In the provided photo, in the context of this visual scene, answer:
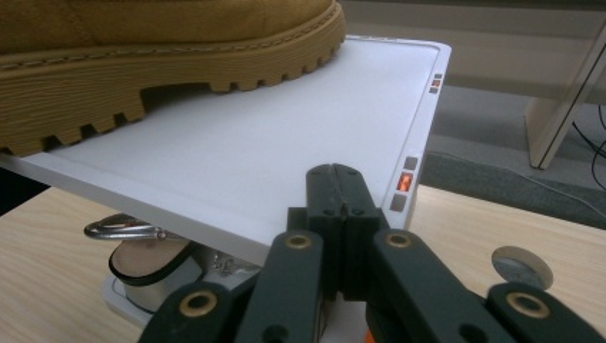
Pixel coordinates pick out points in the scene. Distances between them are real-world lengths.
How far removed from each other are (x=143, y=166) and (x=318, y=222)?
98mm

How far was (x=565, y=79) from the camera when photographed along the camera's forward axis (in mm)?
1231

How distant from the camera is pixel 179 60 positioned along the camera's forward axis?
0.178 meters

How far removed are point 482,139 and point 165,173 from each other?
1.868 m

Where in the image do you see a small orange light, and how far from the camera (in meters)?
(406, 180), 0.108 meters

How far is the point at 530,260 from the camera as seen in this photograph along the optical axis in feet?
0.962

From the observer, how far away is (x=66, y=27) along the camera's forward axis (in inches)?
5.65

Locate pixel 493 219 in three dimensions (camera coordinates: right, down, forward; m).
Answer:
(0.206, 0.052, 0.332)

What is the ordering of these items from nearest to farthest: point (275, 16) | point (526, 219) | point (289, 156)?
point (289, 156) < point (275, 16) < point (526, 219)

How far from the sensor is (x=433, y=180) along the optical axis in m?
1.410

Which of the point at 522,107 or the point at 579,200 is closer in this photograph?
the point at 579,200

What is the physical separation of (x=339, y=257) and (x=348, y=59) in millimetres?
204

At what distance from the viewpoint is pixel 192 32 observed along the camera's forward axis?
0.572 feet

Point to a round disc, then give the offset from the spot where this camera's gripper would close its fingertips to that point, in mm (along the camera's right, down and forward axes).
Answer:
(150, 259), offset (-125, 61, 124)

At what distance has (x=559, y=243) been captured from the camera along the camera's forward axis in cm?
30.3

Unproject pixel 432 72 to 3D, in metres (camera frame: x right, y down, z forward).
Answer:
(0.090, -0.069, 0.214)

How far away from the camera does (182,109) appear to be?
0.625ft

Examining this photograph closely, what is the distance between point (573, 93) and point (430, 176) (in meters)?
0.631

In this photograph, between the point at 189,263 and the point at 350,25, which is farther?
the point at 350,25
